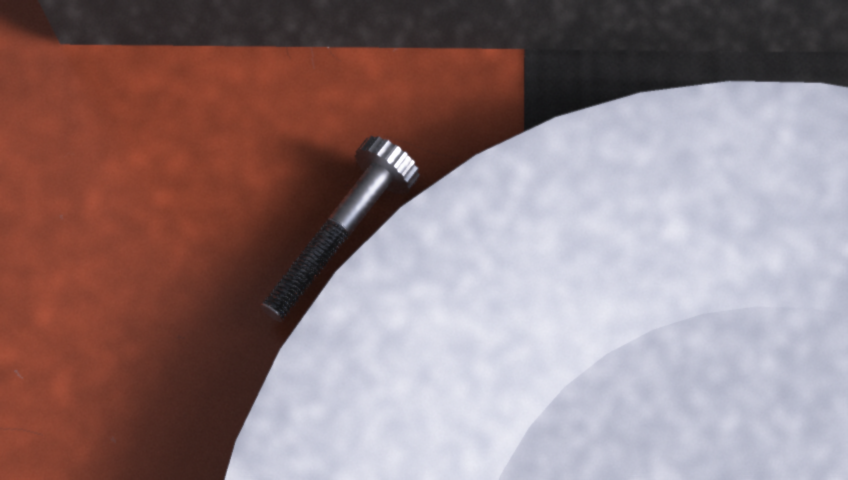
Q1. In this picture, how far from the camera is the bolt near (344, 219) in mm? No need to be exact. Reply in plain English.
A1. From the lens, the bolt near (344, 219) is about 241 millimeters away.

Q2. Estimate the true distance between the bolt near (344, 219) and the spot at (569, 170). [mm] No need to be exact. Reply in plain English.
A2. In the real scene, the bolt near (344, 219) and the spot at (569, 170) are separated by 48 millimeters, point to point.

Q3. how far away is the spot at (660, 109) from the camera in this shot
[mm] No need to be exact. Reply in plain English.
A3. From the lens, the spot at (660, 109) is about 245 millimeters away.

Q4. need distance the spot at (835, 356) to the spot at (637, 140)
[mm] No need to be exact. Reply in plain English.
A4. The real-world distance between the spot at (835, 356) and the spot at (637, 140) is approximately 59 millimeters.

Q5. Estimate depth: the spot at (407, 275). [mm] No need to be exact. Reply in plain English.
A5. The spot at (407, 275) lies at roughly 231 millimeters from the camera.

